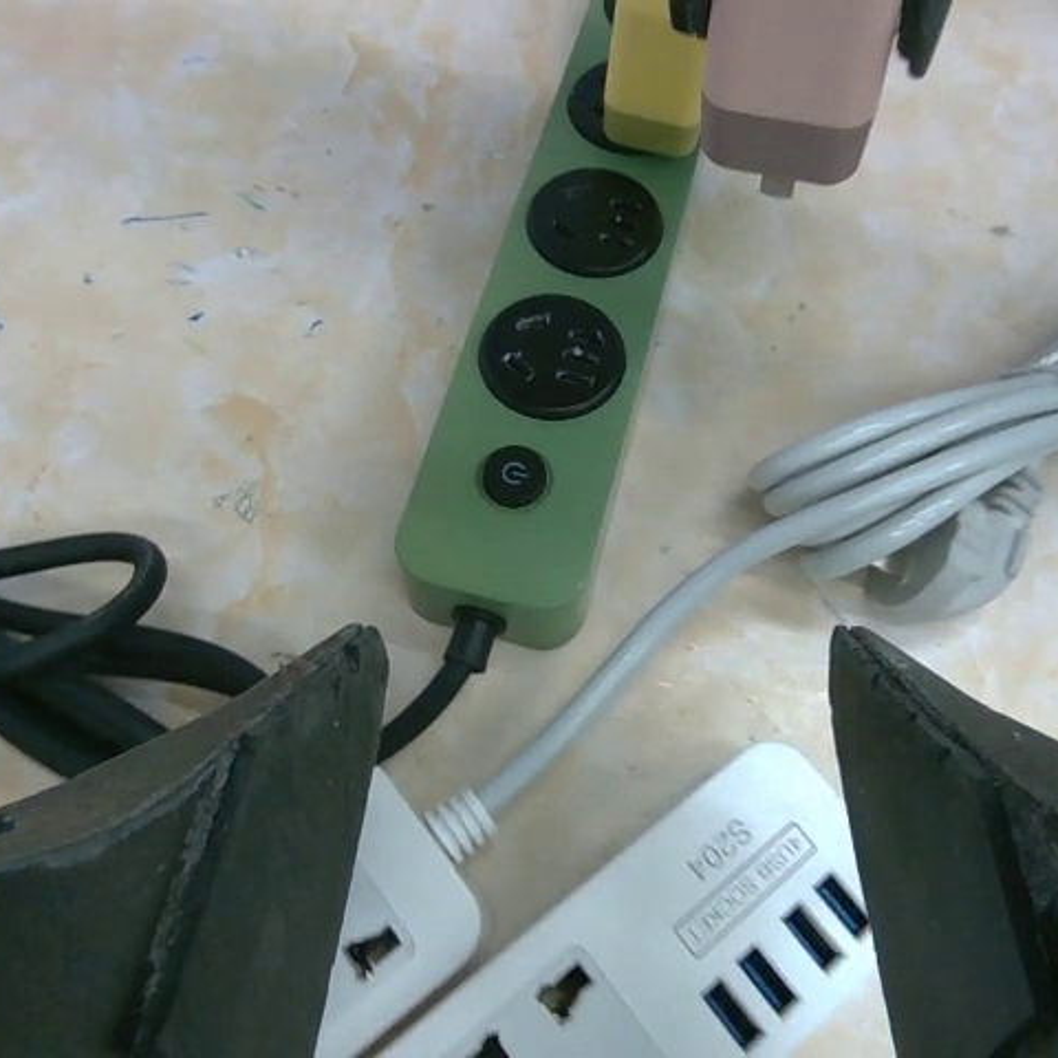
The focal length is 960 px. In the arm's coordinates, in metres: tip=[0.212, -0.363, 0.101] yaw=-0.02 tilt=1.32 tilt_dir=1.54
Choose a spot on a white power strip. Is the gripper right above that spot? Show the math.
White power strip: pixel (702, 953)
Where the gripper would land: (599, 769)
Offset right in the picture ≈ 0.020 m
Offset up in the picture ≈ -0.042 m
Picture right, in the arm's axes = (cos(yaw), sin(yaw)) = (cos(-0.02), sin(-0.02)) = (1.000, -0.020)
Picture up, in the arm's axes = (-sin(yaw), cos(yaw)) = (0.020, 1.000)
Move = offset right · picture right + offset up · picture up = 0.020 · (1.000, -0.020) + (-0.042) · (0.020, 1.000) = (0.019, -0.042) m
New position = tip + move = (0.212, -0.363) + (0.019, -0.042) = (0.231, -0.405) m
Distance to move = √(0.019² + (-0.042)²) = 0.046 m
Lined up (within 0.02 m)? 0.046 ≥ 0.02, so no
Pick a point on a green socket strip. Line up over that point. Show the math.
Green socket strip: pixel (521, 468)
Where the gripper would land: (599, 769)
Offset right in the picture ≈ -0.018 m
Offset up in the picture ≈ 0.064 m
Picture right, in the arm's axes = (cos(yaw), sin(yaw)) = (cos(-0.02), sin(-0.02)) = (1.000, -0.020)
Picture up, in the arm's axes = (-sin(yaw), cos(yaw)) = (0.020, 1.000)
Move = offset right · picture right + offset up · picture up = -0.018 · (1.000, -0.020) + 0.064 · (0.020, 1.000) = (-0.017, 0.064) m
New position = tip + move = (0.212, -0.363) + (-0.017, 0.064) = (0.195, -0.299) m
Distance to move = √((-0.017)² + 0.064²) = 0.066 m
Lined up to begin with (within 0.02 m)? 0.066 ≥ 0.02, so no
